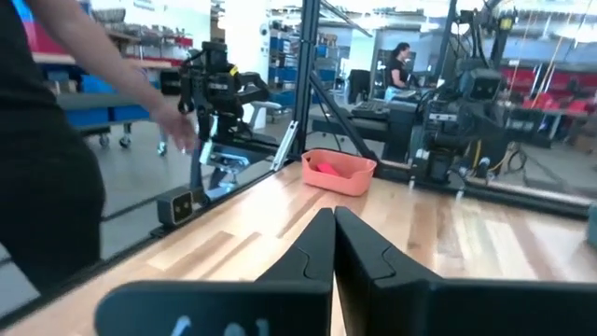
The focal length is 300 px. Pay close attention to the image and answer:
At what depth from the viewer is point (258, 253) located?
0.413 metres

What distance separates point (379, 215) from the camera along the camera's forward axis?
0.558 meters

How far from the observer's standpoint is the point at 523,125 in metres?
0.517

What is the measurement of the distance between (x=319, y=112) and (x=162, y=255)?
2.097ft

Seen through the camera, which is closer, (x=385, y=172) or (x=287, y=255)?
(x=287, y=255)

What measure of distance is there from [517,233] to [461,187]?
186 mm

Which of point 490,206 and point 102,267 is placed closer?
point 102,267

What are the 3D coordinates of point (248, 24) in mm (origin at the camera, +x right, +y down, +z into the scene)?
(-746, -2032, 4216)

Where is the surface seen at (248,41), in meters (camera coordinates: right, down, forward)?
(-0.755, -1.819, 4.273)

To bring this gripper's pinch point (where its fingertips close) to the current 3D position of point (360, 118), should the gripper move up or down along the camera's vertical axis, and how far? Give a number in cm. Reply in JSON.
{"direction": "up", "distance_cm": 24.7}

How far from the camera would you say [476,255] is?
1.498 feet

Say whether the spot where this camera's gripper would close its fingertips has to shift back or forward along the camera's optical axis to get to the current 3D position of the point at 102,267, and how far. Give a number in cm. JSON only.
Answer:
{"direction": "forward", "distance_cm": 24.7}

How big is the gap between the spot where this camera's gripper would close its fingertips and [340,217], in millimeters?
14

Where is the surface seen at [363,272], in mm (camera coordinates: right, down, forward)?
(13, 22, 65)

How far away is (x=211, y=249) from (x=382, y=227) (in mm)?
280

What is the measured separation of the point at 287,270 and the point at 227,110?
887 millimetres

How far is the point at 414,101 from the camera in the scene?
127.1 centimetres

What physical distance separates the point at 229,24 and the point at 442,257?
4.415 metres

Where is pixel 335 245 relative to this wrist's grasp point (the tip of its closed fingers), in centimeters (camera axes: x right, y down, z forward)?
(-0.2, 0.1, -2.9)

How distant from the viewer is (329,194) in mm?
637

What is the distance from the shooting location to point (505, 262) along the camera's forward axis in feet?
1.459

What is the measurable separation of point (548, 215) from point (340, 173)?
1.466 feet

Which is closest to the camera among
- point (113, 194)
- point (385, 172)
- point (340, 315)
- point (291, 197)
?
point (340, 315)

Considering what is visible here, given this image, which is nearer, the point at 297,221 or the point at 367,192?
the point at 297,221

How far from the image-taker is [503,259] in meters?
0.452

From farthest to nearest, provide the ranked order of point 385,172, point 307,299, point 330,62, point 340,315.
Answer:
point 330,62 → point 385,172 → point 340,315 → point 307,299

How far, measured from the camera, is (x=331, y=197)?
0.621m
